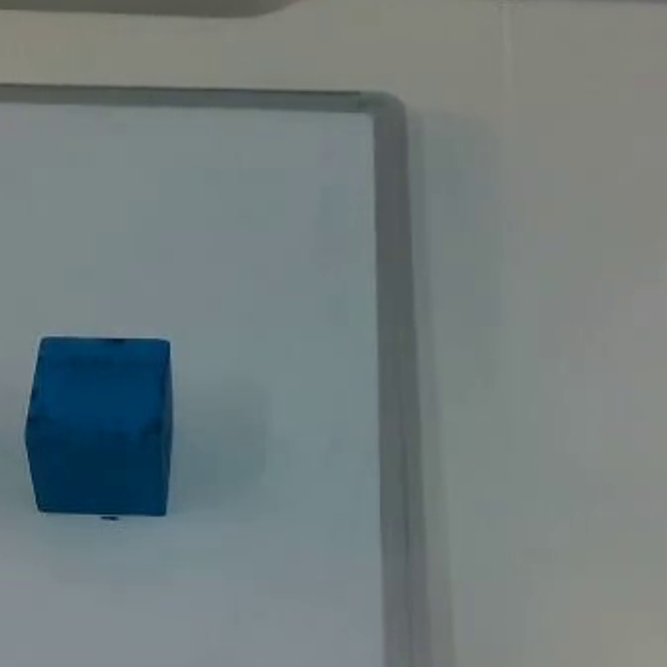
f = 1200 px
1. Across, is the blue cube bigger than 4 cm?
A. Yes B. No
A
